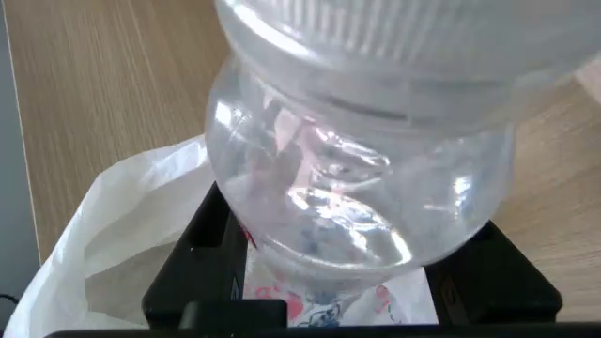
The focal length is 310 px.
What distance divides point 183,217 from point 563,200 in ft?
1.292

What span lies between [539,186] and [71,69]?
0.555 meters

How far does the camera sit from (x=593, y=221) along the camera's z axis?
1.009 ft

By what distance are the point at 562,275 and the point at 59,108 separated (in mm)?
587

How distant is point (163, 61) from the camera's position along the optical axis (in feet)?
1.313

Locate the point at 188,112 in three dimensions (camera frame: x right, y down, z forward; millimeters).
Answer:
(-140, -69, 377)

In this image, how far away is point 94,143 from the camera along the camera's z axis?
322mm

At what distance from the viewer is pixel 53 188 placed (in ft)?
0.951

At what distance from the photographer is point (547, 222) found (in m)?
0.342

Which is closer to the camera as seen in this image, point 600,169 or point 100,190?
point 100,190

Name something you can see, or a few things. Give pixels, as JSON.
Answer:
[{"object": "bag", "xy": [122, 244]}, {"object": "bottle", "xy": [357, 188]}]

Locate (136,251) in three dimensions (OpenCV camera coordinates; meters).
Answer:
(-0.148, 0.076, 0.273)

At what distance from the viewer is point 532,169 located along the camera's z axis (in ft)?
1.131

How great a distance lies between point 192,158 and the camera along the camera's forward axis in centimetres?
27.8

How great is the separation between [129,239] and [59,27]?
0.978 feet

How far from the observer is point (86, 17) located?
1.286 ft

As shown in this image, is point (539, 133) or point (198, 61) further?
point (198, 61)
